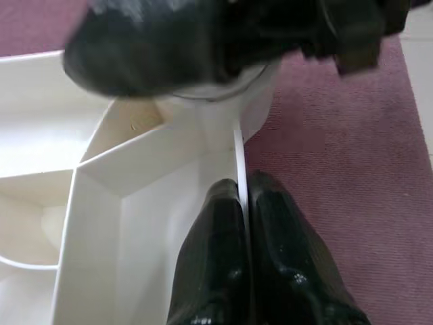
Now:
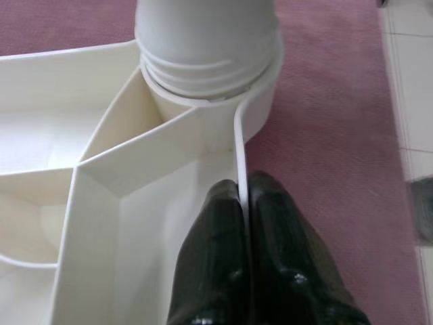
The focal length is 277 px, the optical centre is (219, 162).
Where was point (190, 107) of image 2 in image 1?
moved
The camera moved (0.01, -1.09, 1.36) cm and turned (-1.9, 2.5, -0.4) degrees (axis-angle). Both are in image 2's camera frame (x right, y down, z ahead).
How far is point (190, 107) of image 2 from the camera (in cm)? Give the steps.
In image 1: it moved, so can't triangulate
Depth ≈ 11.6 cm
